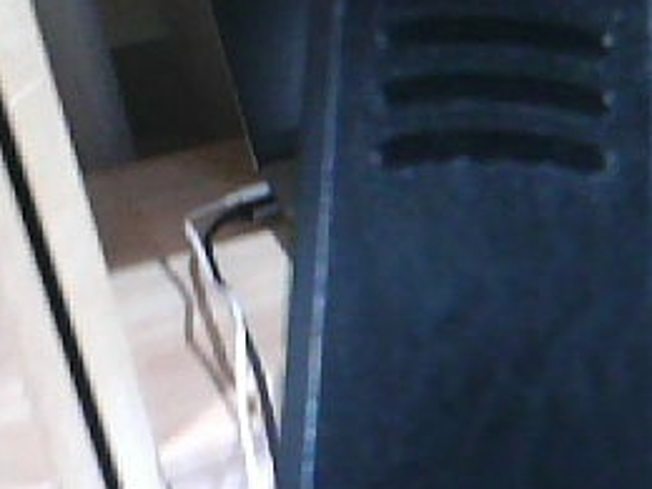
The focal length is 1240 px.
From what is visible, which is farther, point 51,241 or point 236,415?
point 236,415

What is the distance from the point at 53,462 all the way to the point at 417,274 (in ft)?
1.49

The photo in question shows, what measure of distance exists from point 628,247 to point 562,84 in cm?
1.4

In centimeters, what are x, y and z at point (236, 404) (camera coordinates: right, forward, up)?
(-4.0, 55.7, -7.2)

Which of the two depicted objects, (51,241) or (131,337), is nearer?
(51,241)

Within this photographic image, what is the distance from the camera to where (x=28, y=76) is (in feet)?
1.49

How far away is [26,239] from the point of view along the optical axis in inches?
18.89

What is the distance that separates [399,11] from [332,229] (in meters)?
0.02

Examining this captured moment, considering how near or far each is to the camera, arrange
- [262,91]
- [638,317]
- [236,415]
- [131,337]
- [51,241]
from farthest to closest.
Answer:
[262,91]
[131,337]
[236,415]
[51,241]
[638,317]

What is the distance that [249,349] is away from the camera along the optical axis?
579mm

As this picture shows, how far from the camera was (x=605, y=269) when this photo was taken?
92mm

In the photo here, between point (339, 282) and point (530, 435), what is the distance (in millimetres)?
18

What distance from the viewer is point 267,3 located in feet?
2.41

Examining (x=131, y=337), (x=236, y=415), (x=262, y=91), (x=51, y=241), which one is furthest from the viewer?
(x=262, y=91)

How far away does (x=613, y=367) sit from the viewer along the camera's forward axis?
0.300ft

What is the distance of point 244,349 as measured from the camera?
571 millimetres

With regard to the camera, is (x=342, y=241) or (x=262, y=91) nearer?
(x=342, y=241)

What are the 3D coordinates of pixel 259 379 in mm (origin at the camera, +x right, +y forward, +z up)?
(-30, 559, -61)

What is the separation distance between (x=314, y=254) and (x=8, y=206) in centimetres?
39.1

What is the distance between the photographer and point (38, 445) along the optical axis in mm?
538

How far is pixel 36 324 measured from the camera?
0.49 metres

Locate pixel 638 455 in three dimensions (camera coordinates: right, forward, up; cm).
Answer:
(2.3, 9.0, -1.6)
